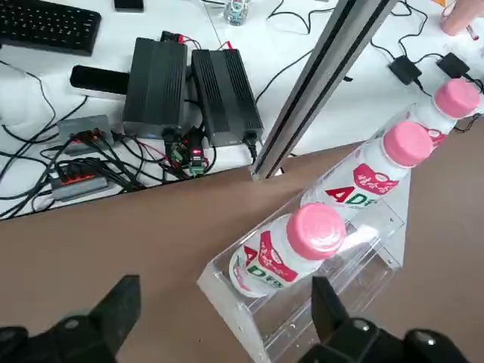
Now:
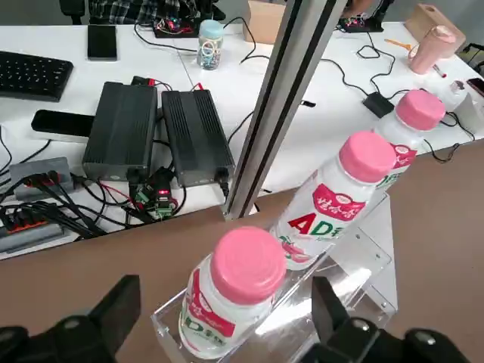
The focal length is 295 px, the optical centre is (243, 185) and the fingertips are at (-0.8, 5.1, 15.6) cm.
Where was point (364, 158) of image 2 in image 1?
[405, 146]
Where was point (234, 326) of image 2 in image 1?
[297, 274]
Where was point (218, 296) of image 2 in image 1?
[291, 253]
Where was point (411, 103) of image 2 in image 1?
[450, 93]
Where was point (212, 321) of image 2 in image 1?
[278, 270]
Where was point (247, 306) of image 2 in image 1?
[313, 261]
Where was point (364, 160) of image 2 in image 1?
[406, 148]
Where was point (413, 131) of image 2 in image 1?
[447, 118]
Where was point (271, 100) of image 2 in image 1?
[315, 80]
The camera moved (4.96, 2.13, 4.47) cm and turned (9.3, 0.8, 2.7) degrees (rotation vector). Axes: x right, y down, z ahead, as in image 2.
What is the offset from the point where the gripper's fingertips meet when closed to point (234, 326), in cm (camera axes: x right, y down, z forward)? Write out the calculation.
In image 1: (297, 274)
Lens distortion: small
With the camera's turn undone = (297, 274) rotated by (-9.3, -0.8, -2.7) degrees = (302, 326)
Parallax in x = 302 − 234 = 68 px
Pixels from centre = 302 − 243 = 59 px
Depth = (focal length × move right − pixels from centre × move ahead) ÷ parallax = (295 × 4.96 − 59 × 4.47) ÷ 68 = (1463.2 − 263.73) ÷ 68 = 1199.47 ÷ 68 = 17.6 cm
Right of the camera = (x − centre x) × depth ÷ focal length = (234 − 243) × 17.6 ÷ 295 = -0.5 cm
Down from the camera = (y − centre y) × depth ÷ focal length = (326 − 185) × 17.6 ÷ 295 = 8.4 cm
Offset = (right, down, depth) − fingertips = (-0.5, 8.4, 17.6) − (-0.8, 5.1, 15.6) = (0.3, 3.3, 2.0) cm
Between the fingers? no
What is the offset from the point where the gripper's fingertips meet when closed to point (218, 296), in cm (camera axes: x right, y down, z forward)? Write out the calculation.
In image 1: (291, 253)
Lens distortion: small
With the camera's turn undone = (291, 253) rotated by (-9.3, -0.8, -2.7) degrees = (294, 303)
Parallax in x = 294 − 218 = 76 px
Pixels from centre = 294 − 243 = 51 px
Depth = (focal length × move right − pixels from centre × move ahead) ÷ parallax = (295 × 4.96 − 51 × 4.47) ÷ 76 = (1463.2 − 227.97) ÷ 76 = 1235.23 ÷ 76 = 16.3 cm
Right of the camera = (x − centre x) × depth ÷ focal length = (218 − 243) × 16.3 ÷ 295 = -1.4 cm
Down from the camera = (y − centre y) × depth ÷ focal length = (296 − 185) × 16.3 ÷ 295 = 6.1 cm
Offset = (right, down, depth) − fingertips = (-1.4, 6.1, 16.3) − (-0.8, 5.1, 15.6) = (-0.6, 1.0, 0.7) cm
Between the fingers? maybe
